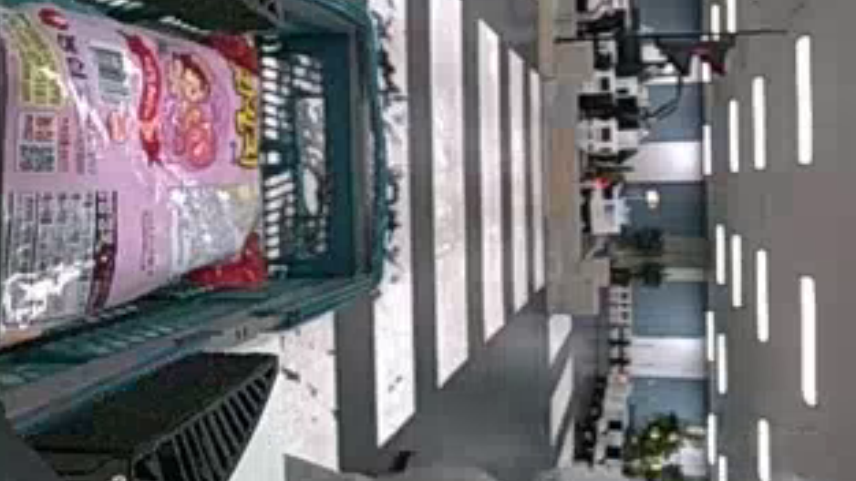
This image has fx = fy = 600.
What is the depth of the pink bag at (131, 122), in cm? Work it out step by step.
True span ≈ 13.4 cm
Opposite edges: (131, 25), (131, 299)
Span in the image = 299 - 25 = 274 px
Distance from the camera = focal length × true span / span in the image = 600 × 13.4 / 274 = 29.3 cm
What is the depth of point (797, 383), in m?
6.348
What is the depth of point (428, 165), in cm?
310.5
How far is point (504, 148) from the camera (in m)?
4.820
